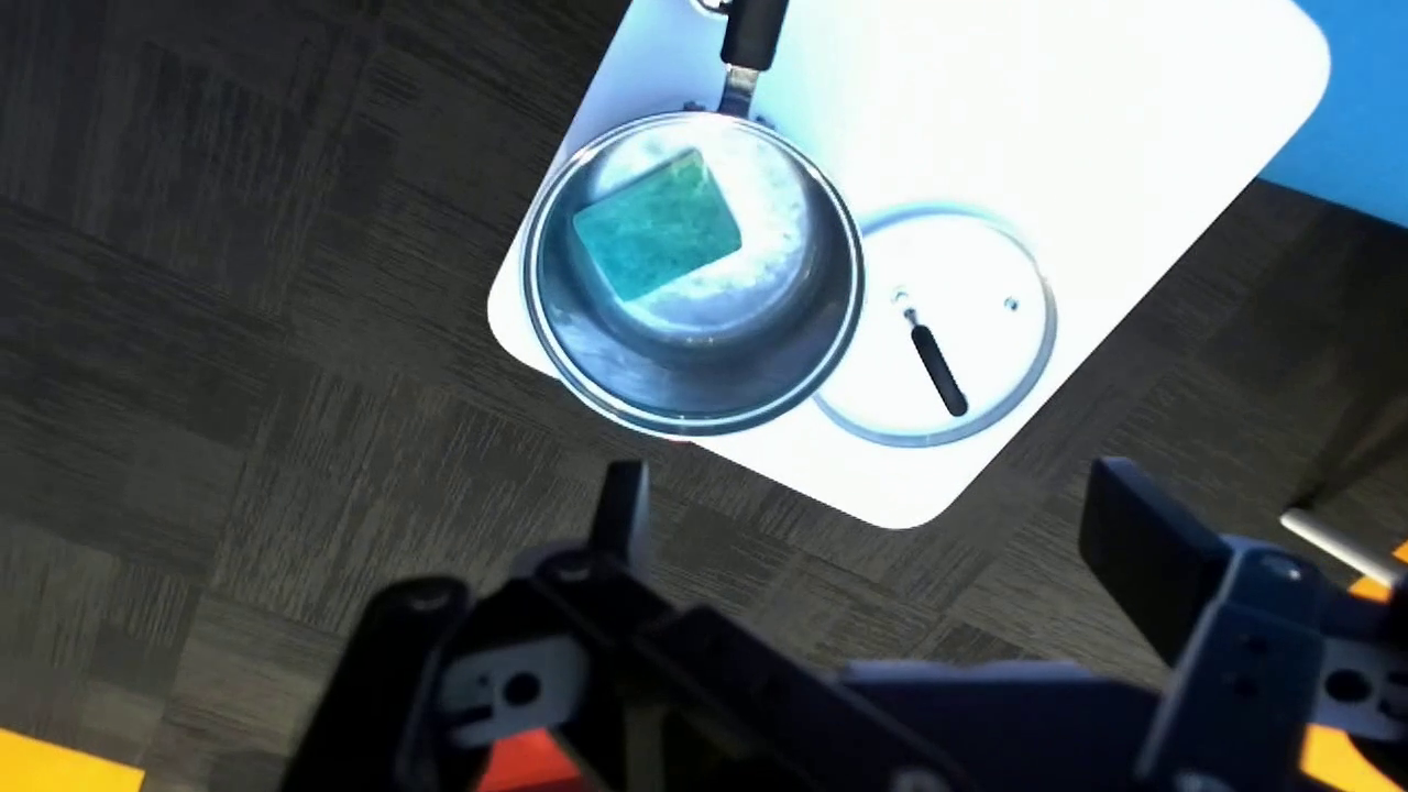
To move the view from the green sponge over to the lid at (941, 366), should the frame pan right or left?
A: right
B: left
A
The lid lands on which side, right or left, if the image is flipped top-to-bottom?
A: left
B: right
B
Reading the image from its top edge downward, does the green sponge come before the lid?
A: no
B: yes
B
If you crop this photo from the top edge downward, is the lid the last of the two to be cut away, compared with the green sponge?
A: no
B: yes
B
